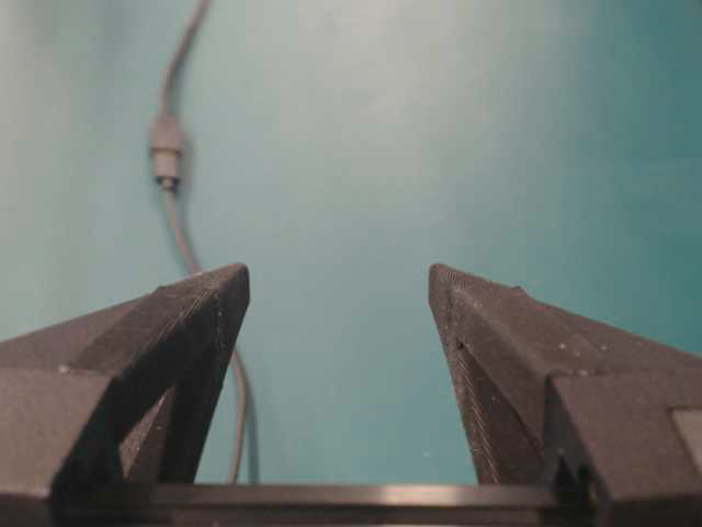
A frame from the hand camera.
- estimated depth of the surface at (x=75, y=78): 17.5 inches.
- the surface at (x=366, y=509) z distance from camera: 2.7 inches.
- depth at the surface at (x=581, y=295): 14.8 inches.
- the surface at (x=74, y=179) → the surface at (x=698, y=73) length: 14.9 inches.
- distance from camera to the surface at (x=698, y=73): 17.5 inches.
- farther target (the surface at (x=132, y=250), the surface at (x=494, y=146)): The surface at (x=494, y=146).
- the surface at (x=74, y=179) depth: 15.4 inches.
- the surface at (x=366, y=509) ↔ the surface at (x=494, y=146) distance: 15.0 inches.
